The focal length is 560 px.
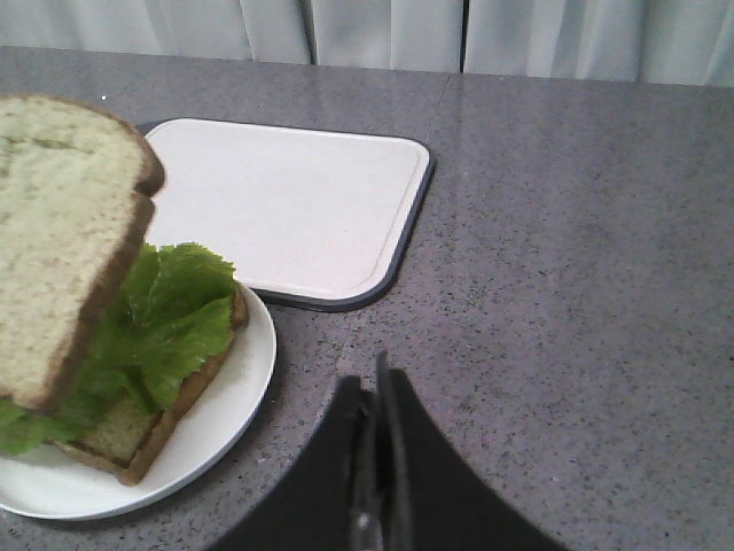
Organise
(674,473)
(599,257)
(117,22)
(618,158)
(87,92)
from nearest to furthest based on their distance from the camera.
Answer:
(674,473) → (599,257) → (618,158) → (87,92) → (117,22)

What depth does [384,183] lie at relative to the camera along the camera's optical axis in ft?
1.667

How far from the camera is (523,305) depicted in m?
0.393

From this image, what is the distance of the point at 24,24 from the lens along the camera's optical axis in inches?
32.52

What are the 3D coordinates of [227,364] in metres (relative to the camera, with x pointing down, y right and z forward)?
(0.065, -0.086, 0.358)

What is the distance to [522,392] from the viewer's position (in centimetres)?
33.9

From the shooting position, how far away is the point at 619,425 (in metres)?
0.319

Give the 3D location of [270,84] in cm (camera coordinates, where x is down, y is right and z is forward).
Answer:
(-22.2, -11.7, 70.7)

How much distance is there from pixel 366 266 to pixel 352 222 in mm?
58

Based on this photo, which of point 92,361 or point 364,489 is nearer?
point 364,489

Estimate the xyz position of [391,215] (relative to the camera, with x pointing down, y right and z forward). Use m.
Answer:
(-0.039, 0.023, 0.470)

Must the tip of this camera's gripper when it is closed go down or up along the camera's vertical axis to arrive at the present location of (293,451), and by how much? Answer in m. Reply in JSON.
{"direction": "down", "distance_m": 0.074}

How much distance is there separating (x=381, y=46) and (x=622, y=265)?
1.439ft

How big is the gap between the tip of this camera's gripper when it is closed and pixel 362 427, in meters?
0.026

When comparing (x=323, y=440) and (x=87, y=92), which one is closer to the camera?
(x=323, y=440)

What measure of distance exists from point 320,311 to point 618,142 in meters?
0.354

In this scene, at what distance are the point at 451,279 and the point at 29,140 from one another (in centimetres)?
27.7

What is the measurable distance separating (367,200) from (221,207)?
0.416 ft

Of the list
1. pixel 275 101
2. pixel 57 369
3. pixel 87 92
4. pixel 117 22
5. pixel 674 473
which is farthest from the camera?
pixel 117 22

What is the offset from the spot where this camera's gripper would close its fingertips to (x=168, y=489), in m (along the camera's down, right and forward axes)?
(0.080, -0.100, 0.165)

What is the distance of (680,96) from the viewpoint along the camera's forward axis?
0.621 meters

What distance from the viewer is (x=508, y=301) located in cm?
39.8

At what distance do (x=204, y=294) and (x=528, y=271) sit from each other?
9.14 inches

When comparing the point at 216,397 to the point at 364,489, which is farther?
the point at 216,397

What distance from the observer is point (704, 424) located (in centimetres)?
31.7

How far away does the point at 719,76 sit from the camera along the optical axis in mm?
631

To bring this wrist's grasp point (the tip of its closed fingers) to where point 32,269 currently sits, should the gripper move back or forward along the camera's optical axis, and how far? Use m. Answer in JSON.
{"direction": "forward", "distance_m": 0.133}
